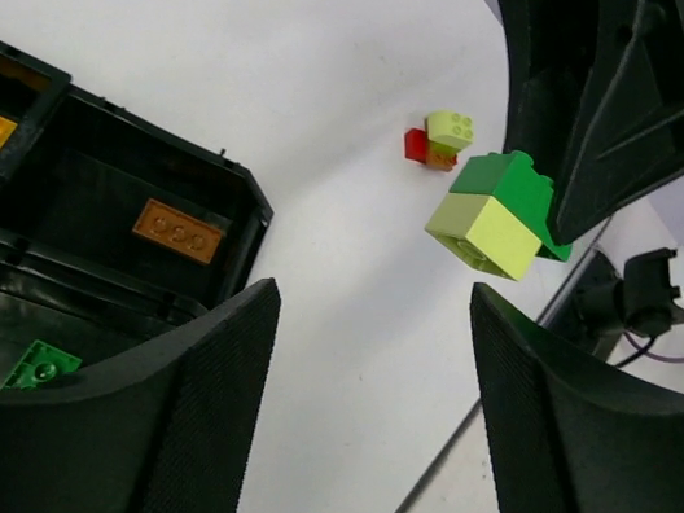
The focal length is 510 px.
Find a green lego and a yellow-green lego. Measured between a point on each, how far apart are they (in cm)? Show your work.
Green lego: pixel (501, 175), depth ~ 18.7 cm
Yellow-green lego: pixel (473, 226), depth ~ 18.3 cm
Offset in the image plane ~ 2.2 cm
Depth offset = 18.7 - 18.3 = 0.4 cm
Total distance = sqrt(offset in the image plane**2 + depth offset**2) = sqrt(2.2**2 + 0.4**2) = 2.2 cm
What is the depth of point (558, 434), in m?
0.073
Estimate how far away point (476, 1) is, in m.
0.768
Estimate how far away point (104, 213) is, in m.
0.397
